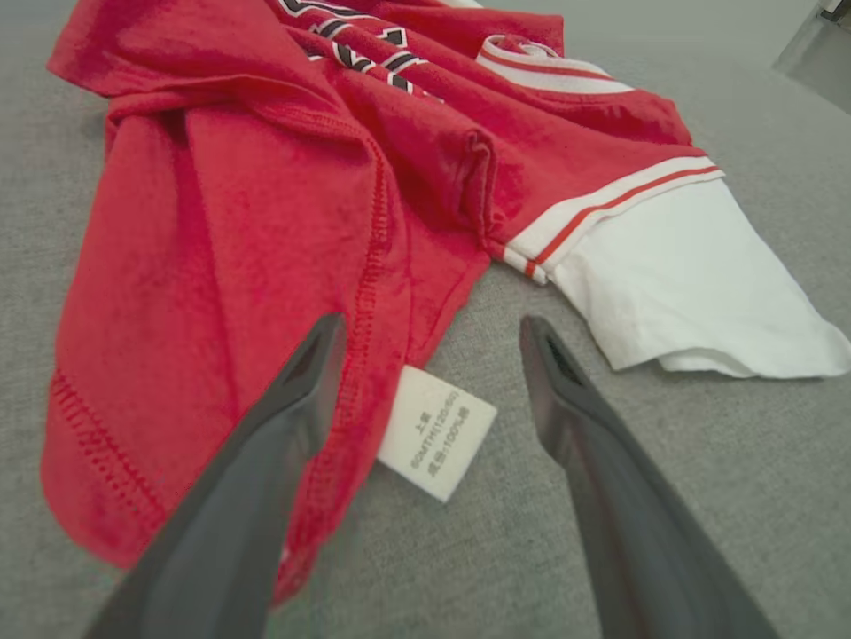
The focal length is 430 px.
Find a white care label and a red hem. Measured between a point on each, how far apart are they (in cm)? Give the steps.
White care label: at (437, 429), depth ≈ 11.1 cm
Red hem: at (104, 471), depth ≈ 10.1 cm
Gap across the image ≈ 8.0 cm
Depth gap = 11.1 − 10.1 = 1.0 cm
Total distance = √(gap across the image² + depth gap²) = √(8.0² + 1.0²) = 8.1 cm
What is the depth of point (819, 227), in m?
0.25
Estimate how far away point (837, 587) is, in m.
0.13
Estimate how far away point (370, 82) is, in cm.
17.8
